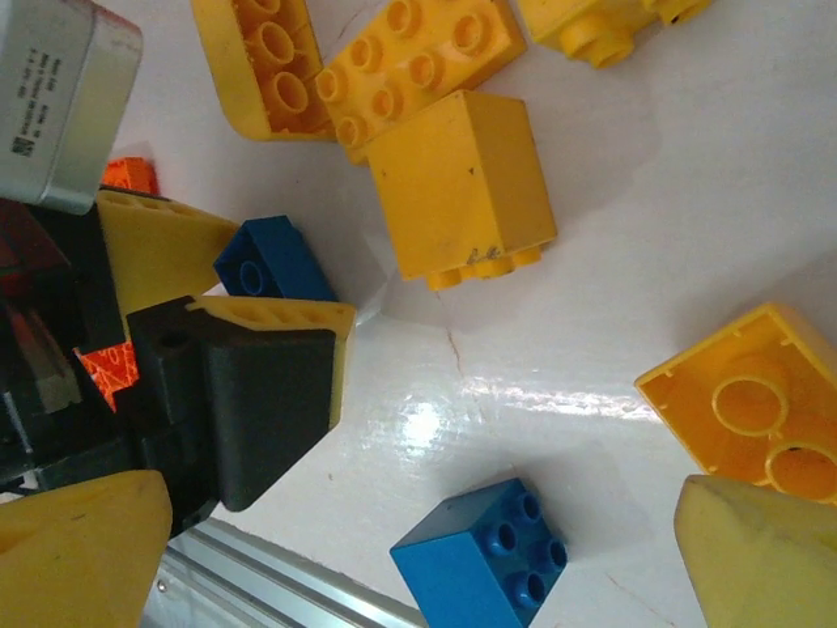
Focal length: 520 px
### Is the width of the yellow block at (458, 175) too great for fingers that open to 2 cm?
Yes

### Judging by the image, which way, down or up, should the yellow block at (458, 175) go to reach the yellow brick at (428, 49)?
up

